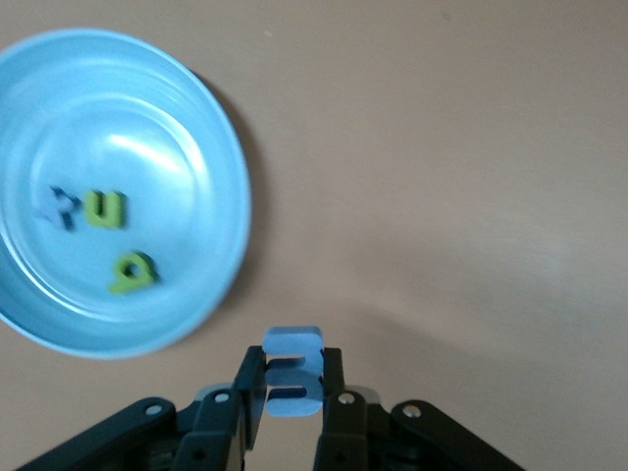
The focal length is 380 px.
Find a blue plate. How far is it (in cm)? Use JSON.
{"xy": [103, 115], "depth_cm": 24.6}
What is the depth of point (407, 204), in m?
0.24
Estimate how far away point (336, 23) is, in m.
0.23
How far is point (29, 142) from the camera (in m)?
0.25
